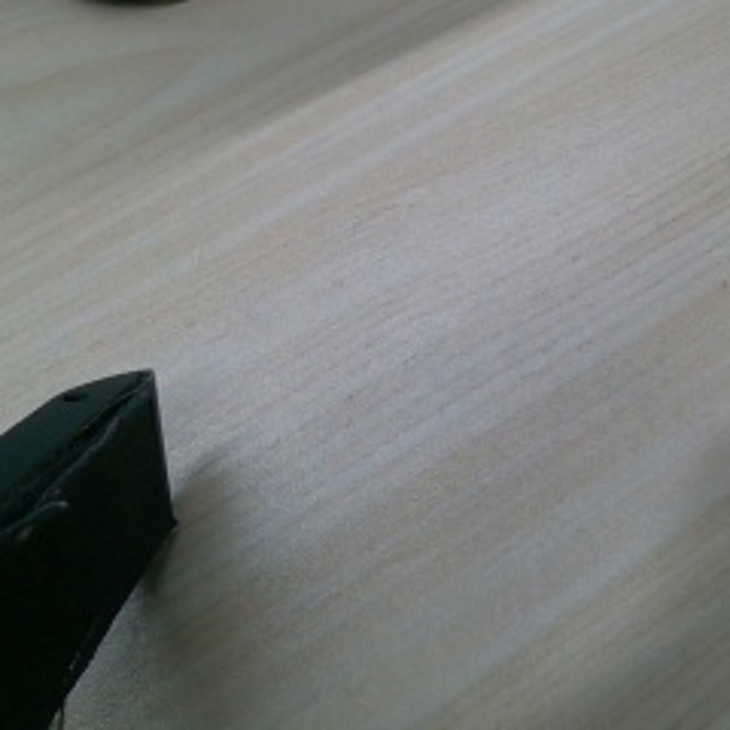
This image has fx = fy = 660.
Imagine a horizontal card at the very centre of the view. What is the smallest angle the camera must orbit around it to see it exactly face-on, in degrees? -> 27
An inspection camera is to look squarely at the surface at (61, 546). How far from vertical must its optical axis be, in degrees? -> 83
